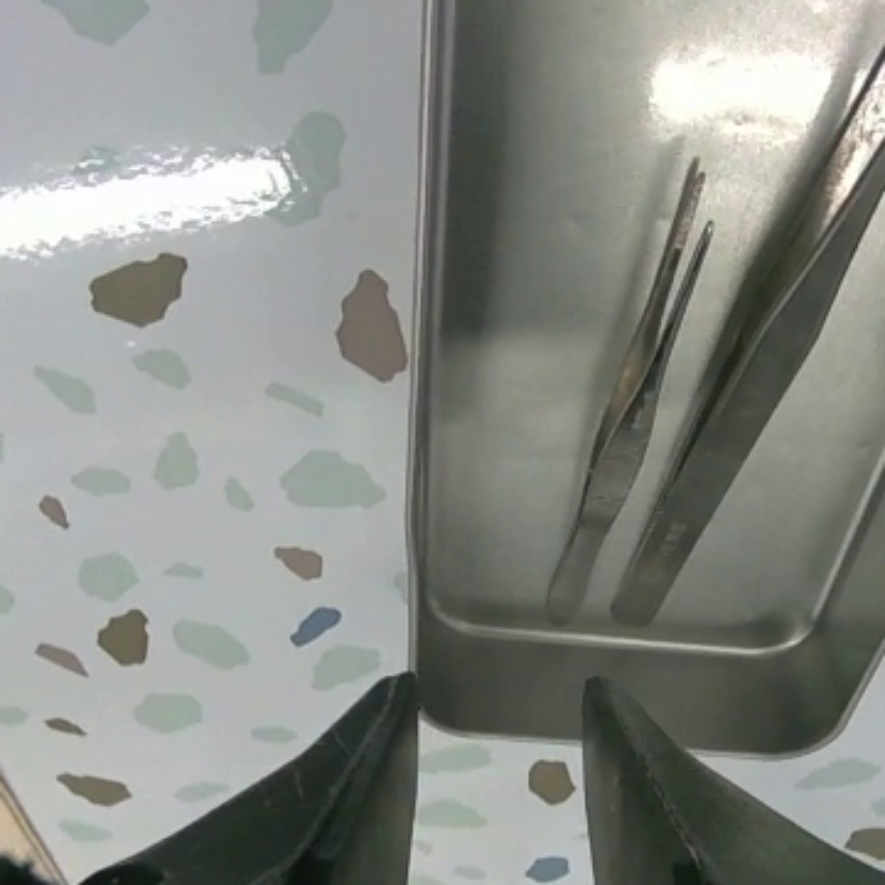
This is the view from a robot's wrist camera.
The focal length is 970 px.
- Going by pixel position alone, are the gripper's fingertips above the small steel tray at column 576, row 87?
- No.
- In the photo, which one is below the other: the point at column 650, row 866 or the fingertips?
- The point at column 650, row 866.
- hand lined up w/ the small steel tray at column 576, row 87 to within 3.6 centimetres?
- No.
